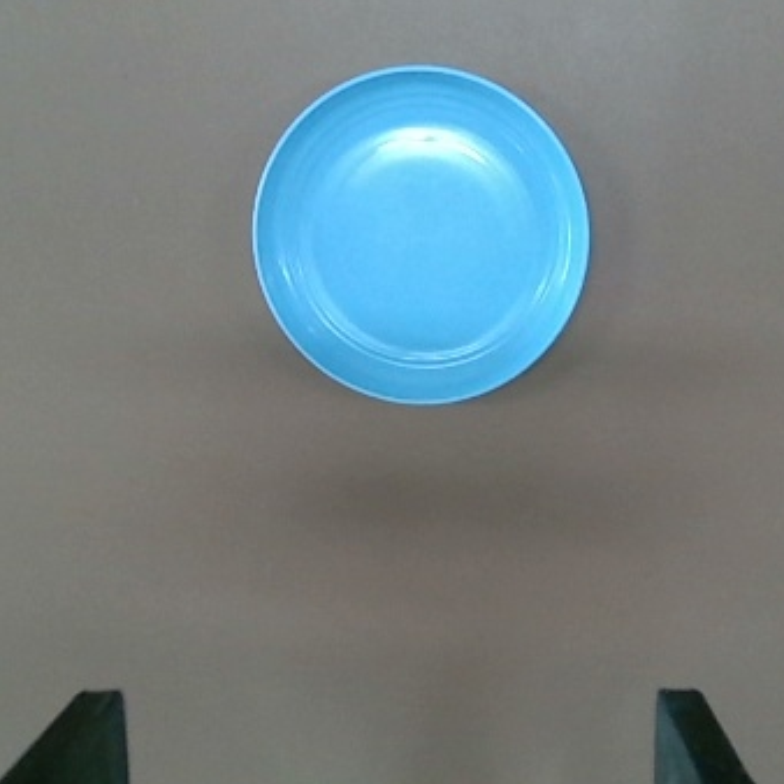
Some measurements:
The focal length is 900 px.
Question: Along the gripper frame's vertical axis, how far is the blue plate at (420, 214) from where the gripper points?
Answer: up by 12.2 cm

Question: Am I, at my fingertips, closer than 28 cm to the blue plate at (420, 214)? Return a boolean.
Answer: false

